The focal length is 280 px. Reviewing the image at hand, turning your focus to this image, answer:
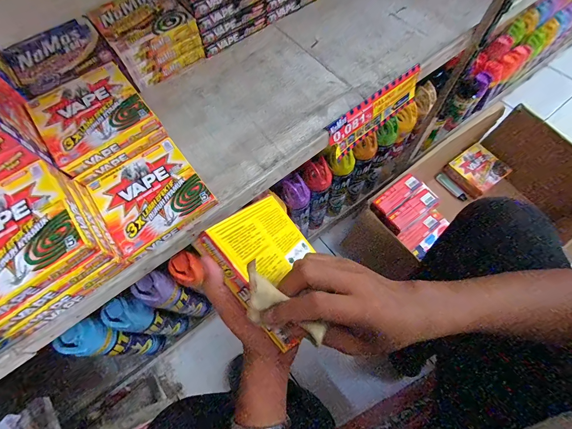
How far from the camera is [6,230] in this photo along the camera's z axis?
0.295 m

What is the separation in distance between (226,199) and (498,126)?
3.000 ft

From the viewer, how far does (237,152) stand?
1.451 feet

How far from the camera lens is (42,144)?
36.5 centimetres

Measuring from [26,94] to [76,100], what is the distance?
83mm

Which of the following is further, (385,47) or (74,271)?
(385,47)

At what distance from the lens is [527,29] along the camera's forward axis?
93.7cm

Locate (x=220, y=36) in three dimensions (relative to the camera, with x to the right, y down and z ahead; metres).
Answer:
(-0.118, -0.321, 0.513)

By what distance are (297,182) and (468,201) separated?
656 mm

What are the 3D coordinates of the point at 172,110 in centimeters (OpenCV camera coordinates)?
(-19.1, -17.6, 48.0)

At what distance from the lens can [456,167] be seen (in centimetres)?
91.1

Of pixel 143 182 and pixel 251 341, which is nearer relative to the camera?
pixel 251 341

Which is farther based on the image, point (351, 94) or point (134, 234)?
point (351, 94)

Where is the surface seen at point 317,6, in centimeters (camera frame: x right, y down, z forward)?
(6.5, -42.2, 57.8)

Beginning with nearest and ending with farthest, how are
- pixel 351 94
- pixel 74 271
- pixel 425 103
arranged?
pixel 74 271 → pixel 351 94 → pixel 425 103

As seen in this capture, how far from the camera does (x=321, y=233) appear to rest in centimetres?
86.2

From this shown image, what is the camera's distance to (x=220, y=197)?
1.316 feet

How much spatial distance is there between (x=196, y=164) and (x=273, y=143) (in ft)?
0.402

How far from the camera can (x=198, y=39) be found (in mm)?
491

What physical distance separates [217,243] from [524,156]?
106.8cm

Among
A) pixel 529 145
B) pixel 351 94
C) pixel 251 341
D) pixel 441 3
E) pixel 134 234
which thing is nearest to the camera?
pixel 251 341

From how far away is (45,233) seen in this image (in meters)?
0.291

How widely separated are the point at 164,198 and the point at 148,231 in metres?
0.049
